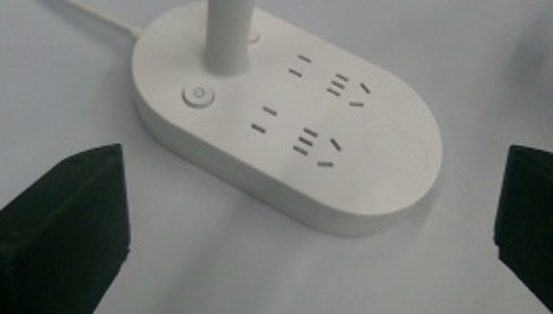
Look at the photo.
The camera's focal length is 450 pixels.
At what distance from the camera does the round button at (198, 96) appear, in meters? Number only.
0.232
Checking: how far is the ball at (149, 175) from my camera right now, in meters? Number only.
not in the image
